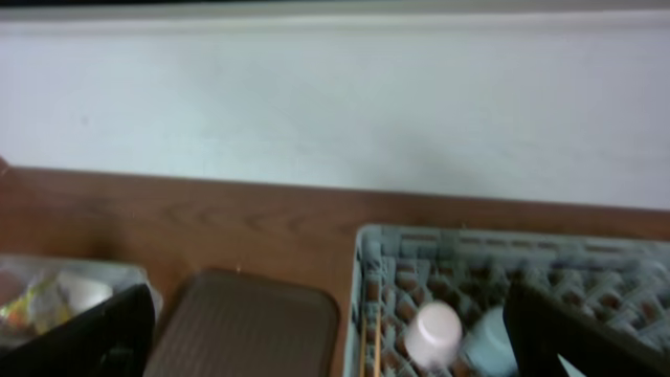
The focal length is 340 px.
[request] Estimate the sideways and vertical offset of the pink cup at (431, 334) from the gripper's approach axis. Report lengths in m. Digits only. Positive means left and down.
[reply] (-0.129, 0.288)
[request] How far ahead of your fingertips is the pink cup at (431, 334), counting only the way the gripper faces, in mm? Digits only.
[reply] 252
